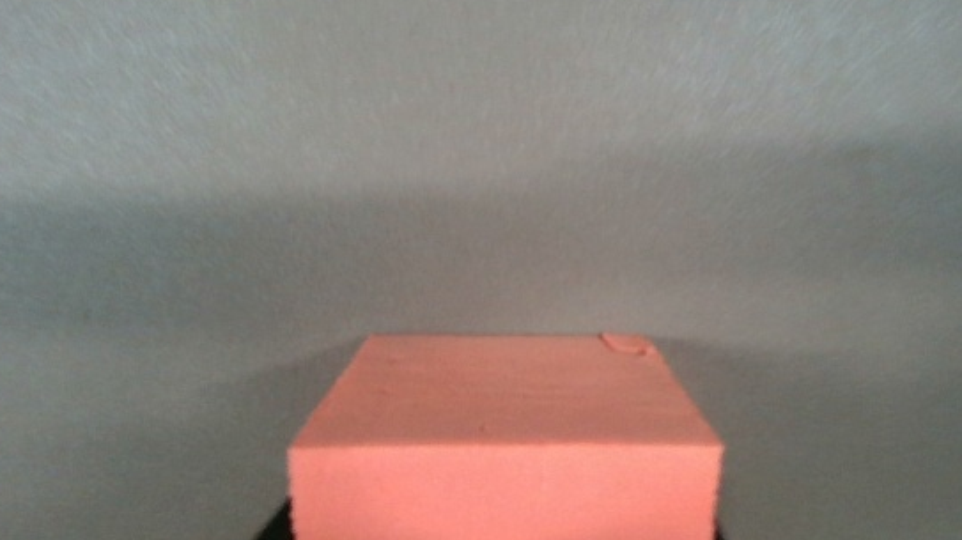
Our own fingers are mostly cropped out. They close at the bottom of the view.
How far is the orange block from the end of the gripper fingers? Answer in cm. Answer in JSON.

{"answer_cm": 7.1}

